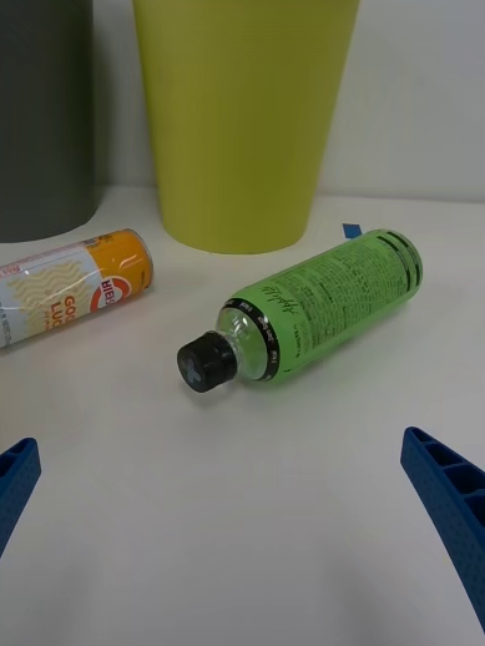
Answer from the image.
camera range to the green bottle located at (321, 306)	12 in
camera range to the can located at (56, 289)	13 in
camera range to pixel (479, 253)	20 in
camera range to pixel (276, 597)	9 in
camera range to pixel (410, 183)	24 in
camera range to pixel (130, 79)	21 in
